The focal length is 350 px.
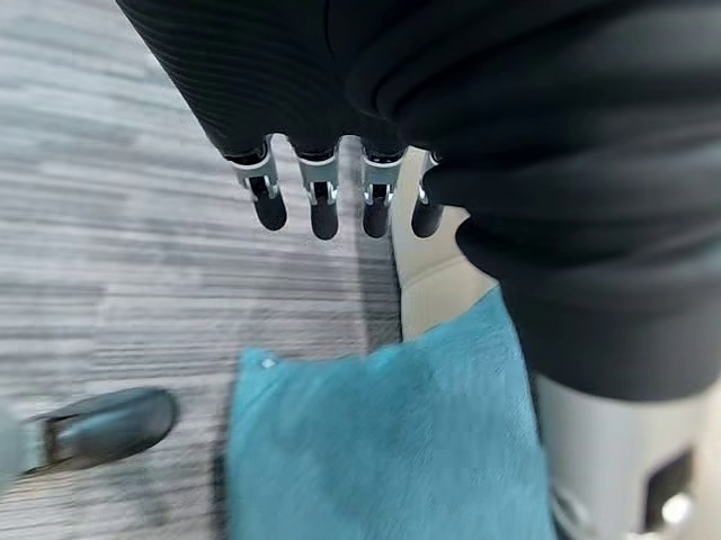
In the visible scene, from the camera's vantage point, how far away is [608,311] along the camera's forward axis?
2.24 inches

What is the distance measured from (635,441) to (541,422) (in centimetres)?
1.9

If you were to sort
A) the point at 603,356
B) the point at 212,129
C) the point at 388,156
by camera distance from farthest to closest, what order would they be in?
the point at 388,156 > the point at 212,129 > the point at 603,356

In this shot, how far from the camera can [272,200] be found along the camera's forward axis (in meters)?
0.161

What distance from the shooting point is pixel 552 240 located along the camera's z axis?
0.059m

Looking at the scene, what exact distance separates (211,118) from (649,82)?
92 mm

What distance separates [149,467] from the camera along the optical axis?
0.389 metres

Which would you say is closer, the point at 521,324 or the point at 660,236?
the point at 660,236

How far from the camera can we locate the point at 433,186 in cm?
7.7

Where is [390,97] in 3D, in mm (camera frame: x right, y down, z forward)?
(4, -37, 67)

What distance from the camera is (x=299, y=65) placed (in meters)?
0.072

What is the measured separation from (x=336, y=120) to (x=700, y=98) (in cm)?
7.3

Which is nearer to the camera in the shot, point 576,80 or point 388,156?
point 576,80

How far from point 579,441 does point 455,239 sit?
0.050m

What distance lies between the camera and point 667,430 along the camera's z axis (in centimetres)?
6.3

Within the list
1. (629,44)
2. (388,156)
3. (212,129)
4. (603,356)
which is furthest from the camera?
(388,156)

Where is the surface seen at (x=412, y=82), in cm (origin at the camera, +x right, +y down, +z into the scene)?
(0.8, -3.6, 6.1)

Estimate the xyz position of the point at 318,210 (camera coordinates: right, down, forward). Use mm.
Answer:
(-25, -40, 177)

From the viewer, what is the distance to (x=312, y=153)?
0.451 ft

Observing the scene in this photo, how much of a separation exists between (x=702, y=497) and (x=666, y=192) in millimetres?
97

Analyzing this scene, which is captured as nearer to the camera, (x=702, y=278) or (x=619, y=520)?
(x=702, y=278)

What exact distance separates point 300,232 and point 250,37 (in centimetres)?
48.7

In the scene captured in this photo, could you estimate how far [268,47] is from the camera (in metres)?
0.068
